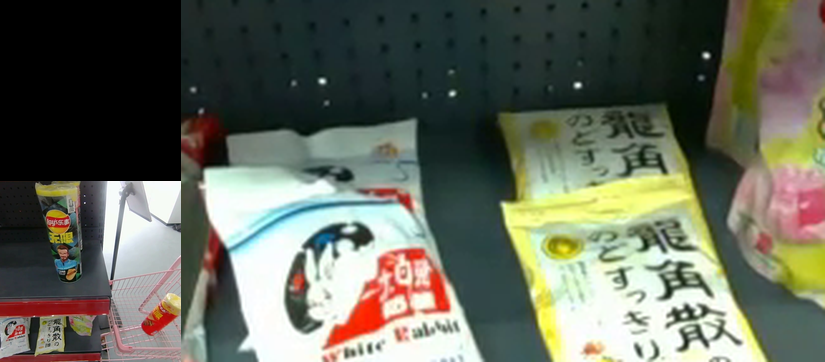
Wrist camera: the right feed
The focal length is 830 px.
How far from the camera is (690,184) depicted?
0.57 metres

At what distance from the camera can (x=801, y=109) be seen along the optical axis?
47.7 cm

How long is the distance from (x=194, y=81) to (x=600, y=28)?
0.29 meters

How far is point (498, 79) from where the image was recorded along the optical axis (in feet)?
2.00

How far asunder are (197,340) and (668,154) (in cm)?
33.4

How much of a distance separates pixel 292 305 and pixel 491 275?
0.420 ft

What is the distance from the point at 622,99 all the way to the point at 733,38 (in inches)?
4.11

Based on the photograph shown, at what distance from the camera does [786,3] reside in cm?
52.2

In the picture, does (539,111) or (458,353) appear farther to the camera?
(539,111)

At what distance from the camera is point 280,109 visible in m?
0.61

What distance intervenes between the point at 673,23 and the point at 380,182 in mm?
233

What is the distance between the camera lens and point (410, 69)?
0.60m

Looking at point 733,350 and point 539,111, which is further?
point 539,111

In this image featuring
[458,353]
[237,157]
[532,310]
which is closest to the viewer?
[458,353]

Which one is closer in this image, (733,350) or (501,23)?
(733,350)

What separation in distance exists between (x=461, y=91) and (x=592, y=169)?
116 millimetres

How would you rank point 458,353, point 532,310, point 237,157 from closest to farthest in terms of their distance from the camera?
point 458,353 → point 532,310 → point 237,157

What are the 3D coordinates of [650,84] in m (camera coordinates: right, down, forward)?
(0.109, -0.071, 0.627)

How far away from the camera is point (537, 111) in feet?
2.04

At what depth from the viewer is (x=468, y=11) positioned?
22.52 inches

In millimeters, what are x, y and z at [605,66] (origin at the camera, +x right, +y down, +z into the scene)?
(74, -82, 613)

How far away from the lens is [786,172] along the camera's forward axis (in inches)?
19.56

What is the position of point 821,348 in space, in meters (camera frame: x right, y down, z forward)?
(0.191, 0.101, 0.498)
